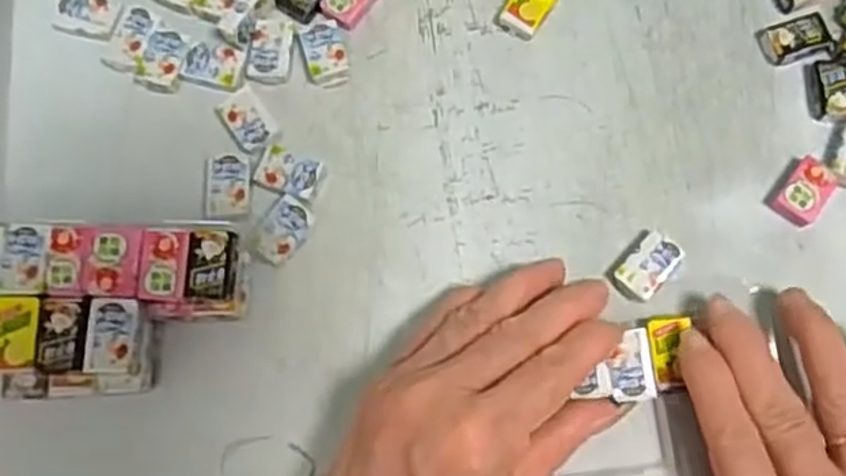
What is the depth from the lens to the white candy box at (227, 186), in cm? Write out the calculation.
Edge pixels: (227, 154), (227, 218)
Physical size across the line of sight: about 2.6 cm
Size in pixels = 218 - 154 = 64 px
Focal length: about 840 px
Depth = focal length * physical size / size in pixels = 840 * 2.6 / 64 = 34.1 cm
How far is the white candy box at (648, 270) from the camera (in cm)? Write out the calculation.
Edge pixels: (672, 238), (624, 291)
Physical size across the line of sight: about 2.8 cm
Size in pixels = sqrt((672 - 624)^2 + (291 - 238)^2) = 72 px
Depth = focal length * physical size / size in pixels = 840 * 2.8 / 72 = 32.7 cm
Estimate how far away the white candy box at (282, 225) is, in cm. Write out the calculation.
Edge pixels: (304, 204), (260, 257)
Physical size across the line of sight: about 2.7 cm
Size in pixels = sqrt((304 - 260)^2 + (257 - 204)^2) = 69 px
Depth = focal length * physical size / size in pixels = 840 * 2.7 / 69 = 32.9 cm
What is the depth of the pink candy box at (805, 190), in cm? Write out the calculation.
Edge pixels: (823, 163), (784, 218)
Physical size across the line of sight: about 2.7 cm
Size in pixels = sqrt((823 - 784)^2 + (218 - 163)^2) = 67 px
Depth = focal length * physical size / size in pixels = 840 * 2.7 / 67 = 33.9 cm
